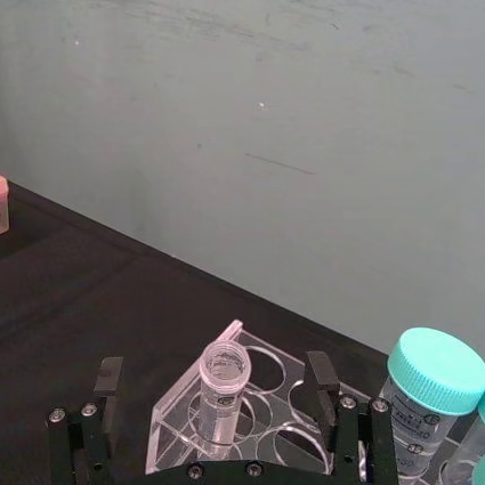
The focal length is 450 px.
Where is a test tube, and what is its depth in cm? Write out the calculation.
Position in the image: (224, 360)
Edges: (201, 392), (241, 393)
Size in pixels = √((241 − 201)² + (393 − 392)²) = 40 px
True size ≈ 1.5 cm
Distance = focal length × true size ÷ size in pixels = 450 × 1.5 ÷ 40 = 16.9 cm
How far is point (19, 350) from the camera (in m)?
0.32
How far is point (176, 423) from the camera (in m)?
0.20
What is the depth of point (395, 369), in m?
0.18
